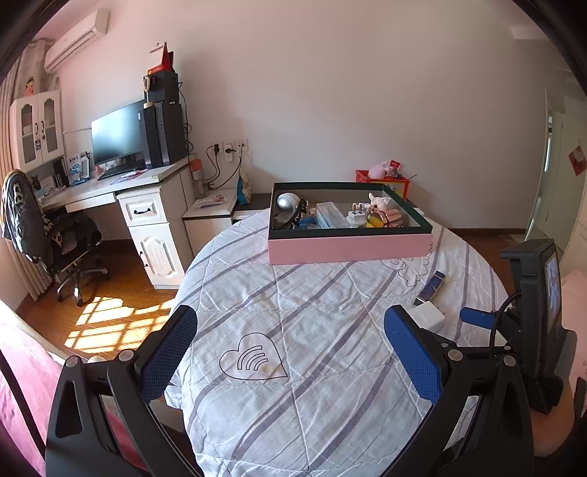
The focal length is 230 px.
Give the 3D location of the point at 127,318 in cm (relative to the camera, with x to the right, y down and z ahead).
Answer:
(-99.5, 47.3, 107.0)

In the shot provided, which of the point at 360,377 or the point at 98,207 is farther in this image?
the point at 98,207

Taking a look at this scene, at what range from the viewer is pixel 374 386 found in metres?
0.175

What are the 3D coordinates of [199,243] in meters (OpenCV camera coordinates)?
(-0.545, 0.010, 1.310)

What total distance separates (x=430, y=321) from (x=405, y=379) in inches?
3.00

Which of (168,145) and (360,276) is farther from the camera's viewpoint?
(168,145)

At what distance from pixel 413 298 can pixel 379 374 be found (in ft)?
0.435

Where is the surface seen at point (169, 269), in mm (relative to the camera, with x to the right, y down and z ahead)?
(-713, 163, 1214)

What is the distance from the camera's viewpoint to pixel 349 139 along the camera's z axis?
54.20 inches

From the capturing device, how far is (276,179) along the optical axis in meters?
1.514

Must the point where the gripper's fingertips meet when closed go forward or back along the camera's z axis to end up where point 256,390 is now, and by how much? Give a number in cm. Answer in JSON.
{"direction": "forward", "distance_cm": 4.9}

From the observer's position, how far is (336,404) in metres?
0.163

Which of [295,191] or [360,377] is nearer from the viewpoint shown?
[360,377]

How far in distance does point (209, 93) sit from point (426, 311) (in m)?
1.570

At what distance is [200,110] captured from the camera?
122.7 cm

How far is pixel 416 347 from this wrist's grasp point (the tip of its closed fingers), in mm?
78

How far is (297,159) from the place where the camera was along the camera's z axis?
4.740 ft

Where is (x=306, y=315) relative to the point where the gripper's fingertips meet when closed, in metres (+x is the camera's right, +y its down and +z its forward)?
(0.022, 0.055, 0.133)

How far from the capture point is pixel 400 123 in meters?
1.311

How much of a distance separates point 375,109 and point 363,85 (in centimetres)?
19.1

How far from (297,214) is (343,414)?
0.318 m

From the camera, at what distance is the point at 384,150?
1417mm

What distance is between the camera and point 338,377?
0.622 ft

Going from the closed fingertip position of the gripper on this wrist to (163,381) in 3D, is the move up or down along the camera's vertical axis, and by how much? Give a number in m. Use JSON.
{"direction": "down", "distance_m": 0.020}

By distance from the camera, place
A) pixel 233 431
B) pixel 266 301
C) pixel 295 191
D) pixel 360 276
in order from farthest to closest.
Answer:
pixel 295 191 > pixel 360 276 > pixel 266 301 > pixel 233 431

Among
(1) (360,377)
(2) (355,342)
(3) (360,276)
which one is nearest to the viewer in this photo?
(1) (360,377)

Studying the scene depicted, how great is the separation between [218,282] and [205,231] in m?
1.030
